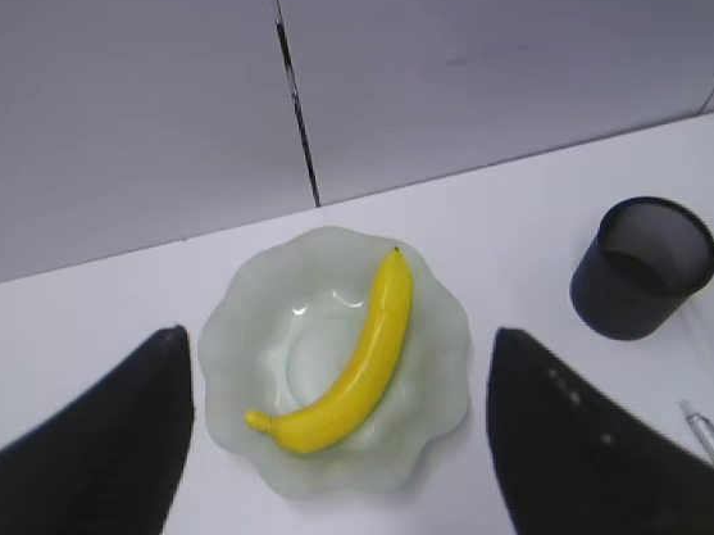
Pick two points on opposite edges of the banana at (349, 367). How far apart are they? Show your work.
Real span ≈ 15.9 cm
Edges: (279, 447), (412, 297)
Span in pixels = √((412 − 279)² + (447 − 297)²) = 200 px
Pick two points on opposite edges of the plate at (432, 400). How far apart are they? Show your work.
Real span ≈ 21.4 cm
Edges: (249, 462), (424, 259)
Span in pixels = √((424 − 249)² + (462 − 259)²) = 268 px
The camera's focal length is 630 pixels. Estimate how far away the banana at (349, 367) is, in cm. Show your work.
Depth = focal length × real span ÷ span in pixels = 630 × 15.9 ÷ 200 = 50.1 cm
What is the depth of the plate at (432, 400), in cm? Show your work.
Depth = focal length × real span ÷ span in pixels = 630 × 21.4 ÷ 268 = 50.3 cm
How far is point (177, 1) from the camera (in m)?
0.41
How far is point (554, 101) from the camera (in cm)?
57.8
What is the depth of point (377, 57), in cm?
48.4
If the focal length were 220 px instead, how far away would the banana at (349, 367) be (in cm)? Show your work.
Depth = focal length × real span ÷ span in pixels = 220 × 15.9 ÷ 200 = 17.5 cm
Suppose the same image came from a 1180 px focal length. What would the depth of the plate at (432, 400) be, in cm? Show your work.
Depth = focal length × real span ÷ span in pixels = 1180 × 21.4 ÷ 268 = 94.2 cm
